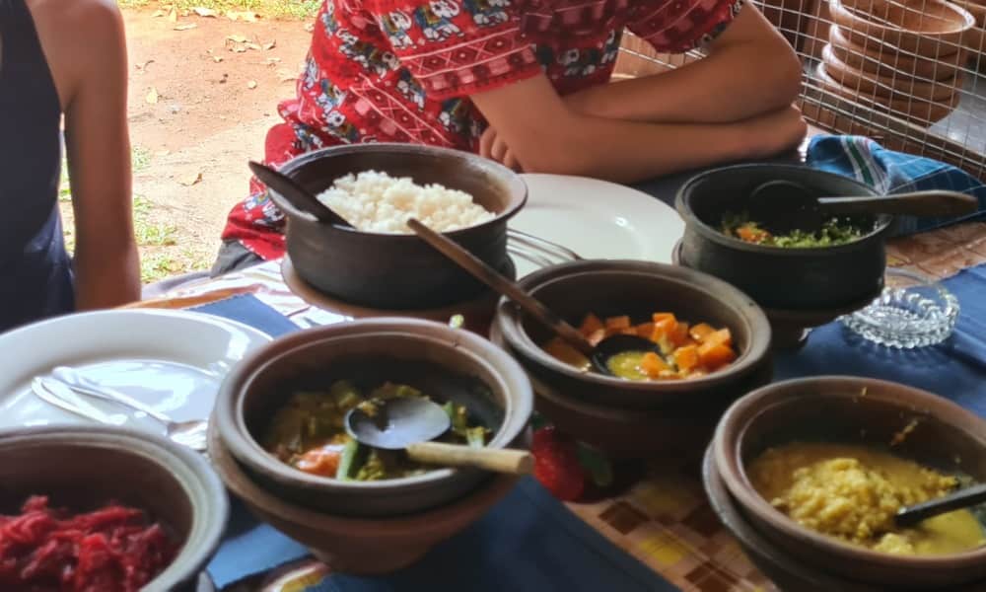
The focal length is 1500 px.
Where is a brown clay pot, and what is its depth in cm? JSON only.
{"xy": [372, 362], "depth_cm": 105.0}
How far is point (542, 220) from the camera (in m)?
1.407
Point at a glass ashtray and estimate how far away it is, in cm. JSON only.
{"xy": [906, 313], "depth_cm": 130.5}
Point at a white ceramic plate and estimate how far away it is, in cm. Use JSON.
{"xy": [596, 220], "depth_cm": 141.3}
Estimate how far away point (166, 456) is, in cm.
92.7
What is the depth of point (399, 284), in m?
1.154
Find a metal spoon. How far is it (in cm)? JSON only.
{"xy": [533, 303], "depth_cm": 110.5}
